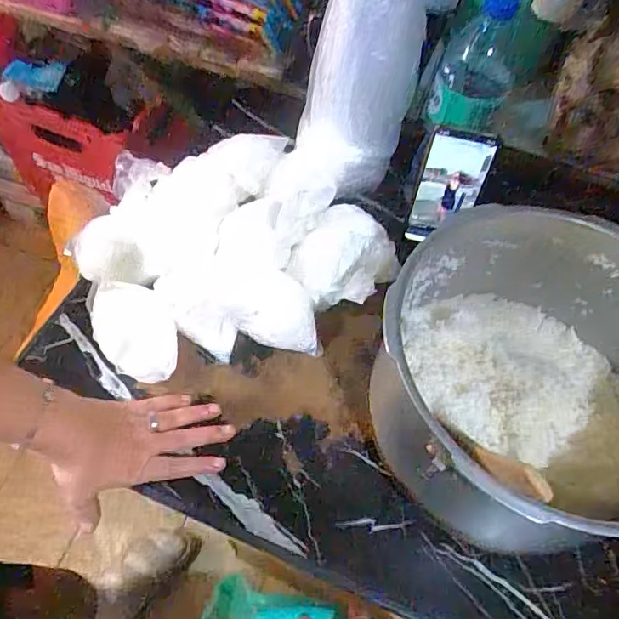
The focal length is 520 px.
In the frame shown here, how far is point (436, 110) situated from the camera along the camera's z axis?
556 millimetres

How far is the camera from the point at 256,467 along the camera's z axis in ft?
1.63

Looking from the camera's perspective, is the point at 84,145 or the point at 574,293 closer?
the point at 574,293

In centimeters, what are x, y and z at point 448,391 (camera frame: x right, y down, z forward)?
(12.1, 7.2, 45.3)

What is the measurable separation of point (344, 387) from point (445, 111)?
1.026 ft

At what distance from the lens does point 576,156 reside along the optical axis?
2.090 feet

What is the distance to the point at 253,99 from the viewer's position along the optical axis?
760 millimetres

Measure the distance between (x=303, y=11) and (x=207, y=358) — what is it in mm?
431

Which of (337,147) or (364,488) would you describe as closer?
(364,488)

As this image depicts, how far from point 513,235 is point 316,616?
0.41 metres

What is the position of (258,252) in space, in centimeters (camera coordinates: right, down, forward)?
(-5.5, -6.2, 56.4)

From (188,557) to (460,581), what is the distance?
26.34 inches

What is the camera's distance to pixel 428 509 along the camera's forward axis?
480 millimetres

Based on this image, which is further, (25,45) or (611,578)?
(25,45)

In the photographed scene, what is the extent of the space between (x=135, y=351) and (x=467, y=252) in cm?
33.4

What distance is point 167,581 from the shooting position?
0.97 metres

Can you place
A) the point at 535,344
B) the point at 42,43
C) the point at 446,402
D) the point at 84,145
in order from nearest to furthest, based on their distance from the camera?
the point at 446,402
the point at 535,344
the point at 42,43
the point at 84,145

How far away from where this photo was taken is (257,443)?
51.0cm

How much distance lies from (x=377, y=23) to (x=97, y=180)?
28.26 inches

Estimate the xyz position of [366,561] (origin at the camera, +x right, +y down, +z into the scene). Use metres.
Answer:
(0.053, 0.231, 0.476)

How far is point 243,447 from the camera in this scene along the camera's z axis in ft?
1.66

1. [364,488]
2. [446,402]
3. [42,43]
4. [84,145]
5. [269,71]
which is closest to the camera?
[446,402]

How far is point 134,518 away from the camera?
100.9cm
